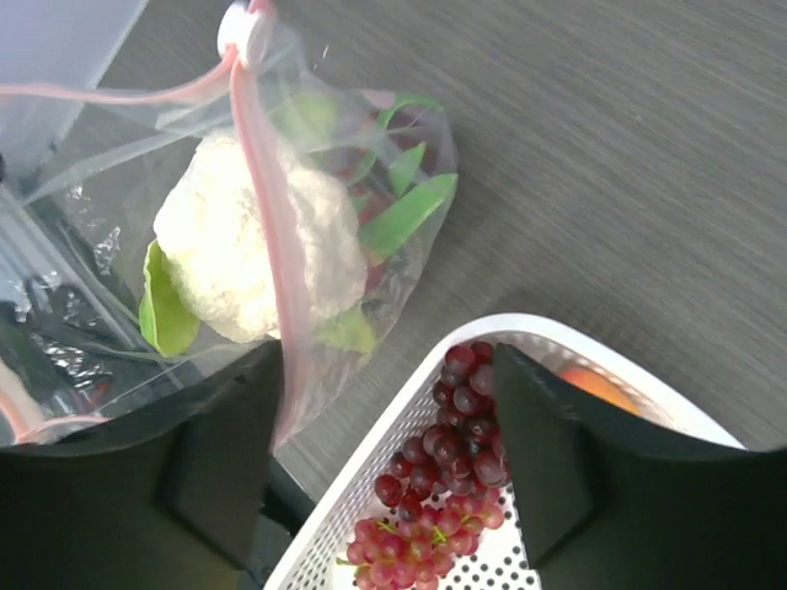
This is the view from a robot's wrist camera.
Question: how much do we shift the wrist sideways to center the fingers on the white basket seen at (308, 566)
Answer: left 68 mm

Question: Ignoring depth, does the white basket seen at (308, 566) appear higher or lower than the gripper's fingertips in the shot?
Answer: lower

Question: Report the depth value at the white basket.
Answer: 388 mm

